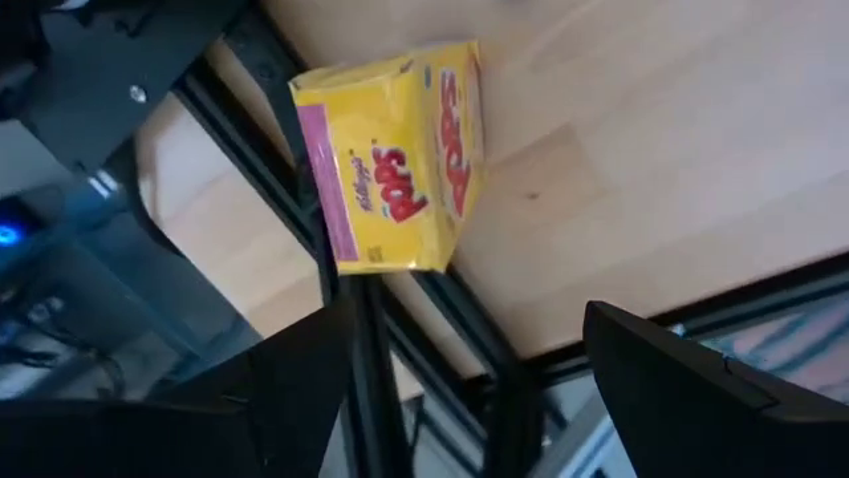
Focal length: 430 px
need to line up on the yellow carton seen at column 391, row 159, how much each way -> 2.1 cm left, 3.5 cm up.
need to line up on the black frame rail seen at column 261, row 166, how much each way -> 11.6 cm left, 0.9 cm up.
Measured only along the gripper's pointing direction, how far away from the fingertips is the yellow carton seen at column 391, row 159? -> Around 3.5 cm.
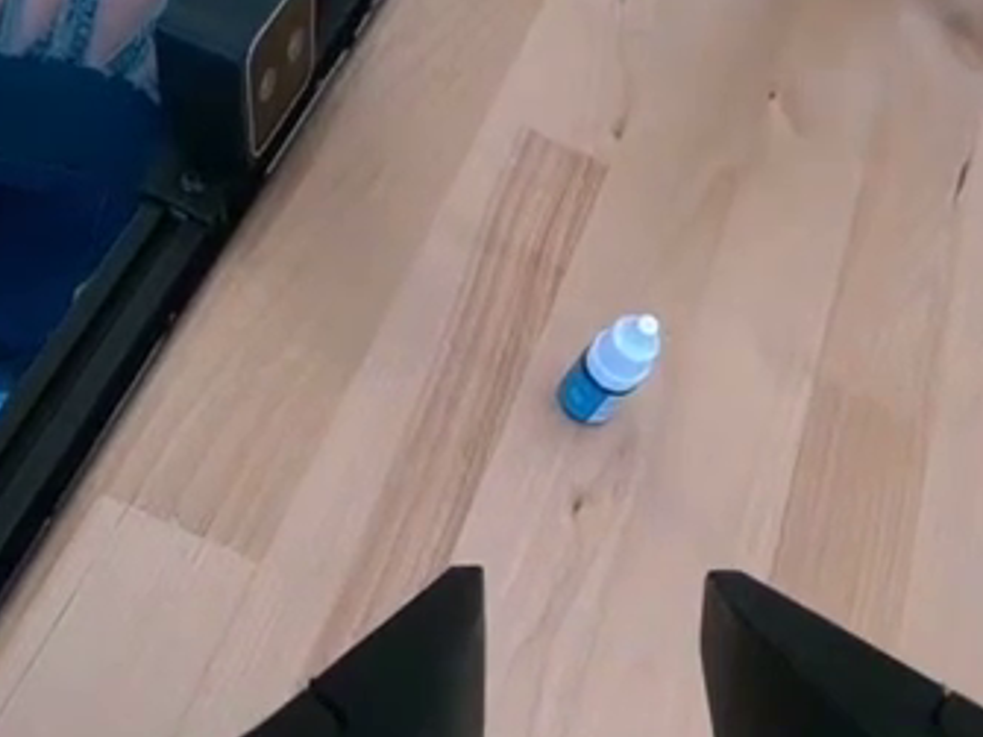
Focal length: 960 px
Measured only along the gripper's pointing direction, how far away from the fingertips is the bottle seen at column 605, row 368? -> Around 16.5 cm.
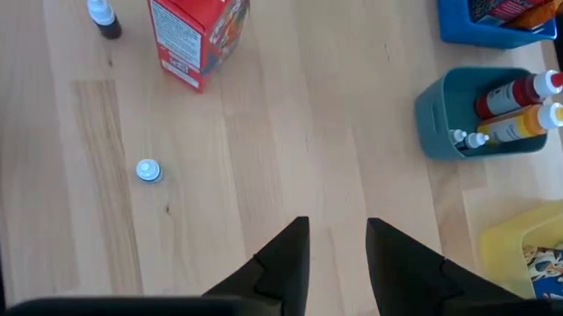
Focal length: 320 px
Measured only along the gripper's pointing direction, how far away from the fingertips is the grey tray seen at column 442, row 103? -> Around 25.5 cm.
